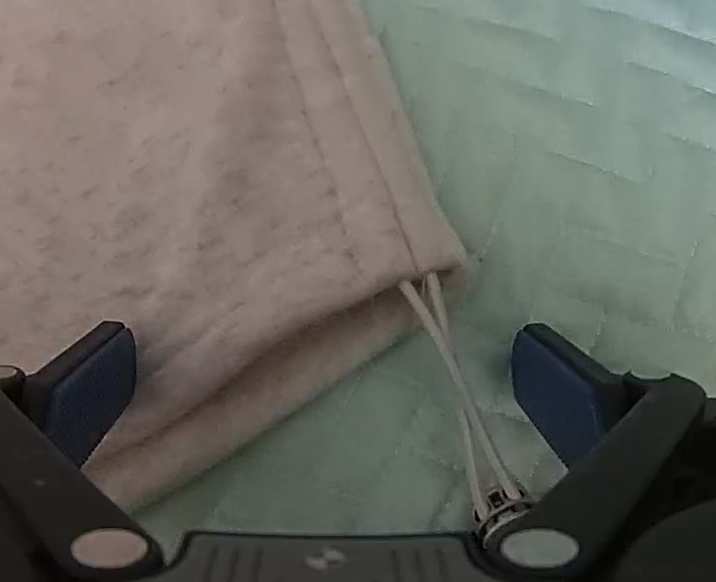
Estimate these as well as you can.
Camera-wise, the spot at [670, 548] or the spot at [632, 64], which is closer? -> Closer: the spot at [670, 548]
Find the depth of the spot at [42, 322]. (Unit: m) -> 0.157 meters from the camera.
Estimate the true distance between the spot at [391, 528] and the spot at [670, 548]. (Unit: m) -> I get 0.089 meters.
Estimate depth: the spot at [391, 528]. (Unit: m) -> Close to 0.143 meters.
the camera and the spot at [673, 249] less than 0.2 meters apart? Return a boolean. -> True
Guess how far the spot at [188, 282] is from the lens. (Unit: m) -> Maybe 0.155 meters.
